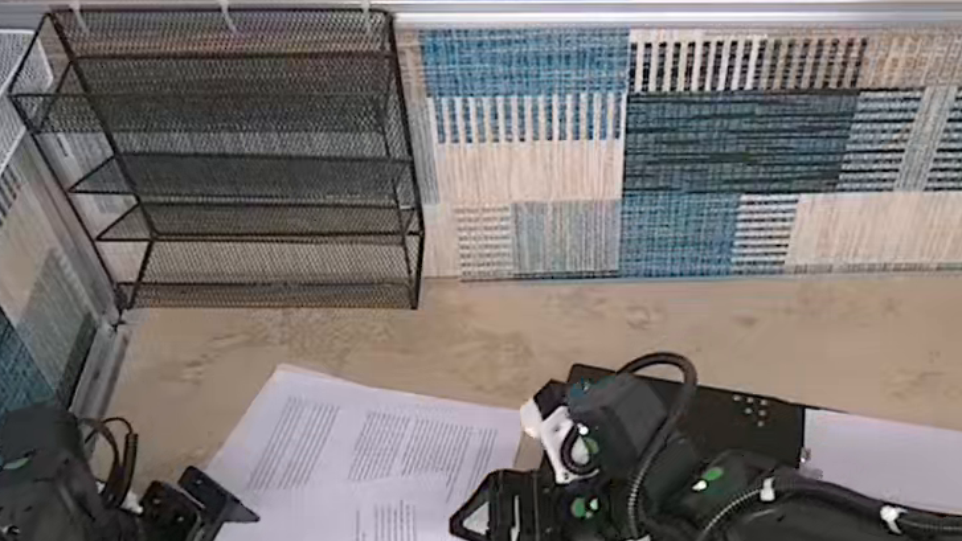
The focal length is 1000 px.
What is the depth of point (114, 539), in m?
0.752
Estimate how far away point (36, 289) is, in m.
1.120
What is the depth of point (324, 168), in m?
1.142
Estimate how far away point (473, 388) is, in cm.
113.4
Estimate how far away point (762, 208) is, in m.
1.198
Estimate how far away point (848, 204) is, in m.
1.197
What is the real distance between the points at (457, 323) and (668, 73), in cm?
38.0
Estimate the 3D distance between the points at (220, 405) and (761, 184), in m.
0.675
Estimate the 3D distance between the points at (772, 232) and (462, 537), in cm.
60.9
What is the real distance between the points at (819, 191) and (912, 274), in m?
0.185
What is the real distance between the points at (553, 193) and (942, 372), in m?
0.491
